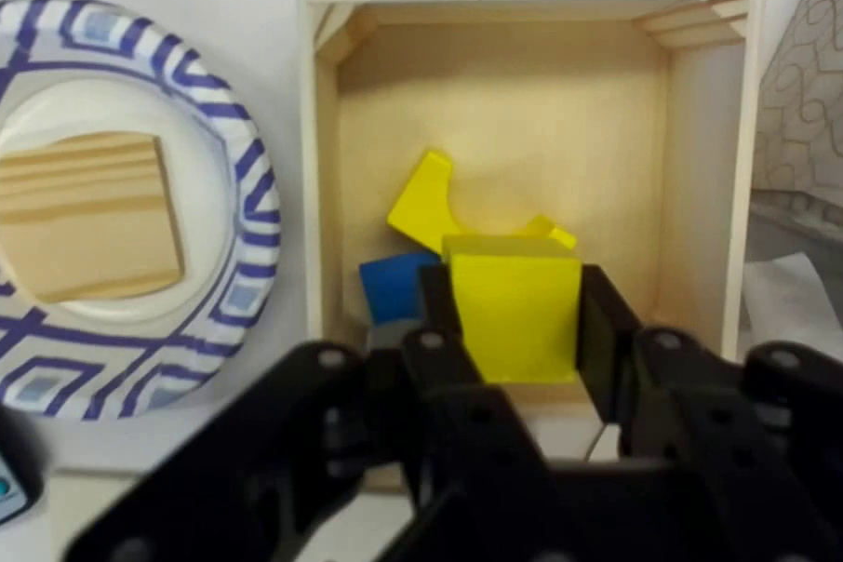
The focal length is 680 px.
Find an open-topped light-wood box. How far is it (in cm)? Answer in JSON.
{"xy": [574, 84], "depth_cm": 25.1}
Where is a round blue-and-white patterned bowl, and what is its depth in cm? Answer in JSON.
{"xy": [69, 365], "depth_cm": 25.9}
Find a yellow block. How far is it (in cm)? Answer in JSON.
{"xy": [515, 272], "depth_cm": 14.9}
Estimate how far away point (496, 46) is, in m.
0.250
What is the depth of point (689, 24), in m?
0.213
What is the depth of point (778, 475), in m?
0.086
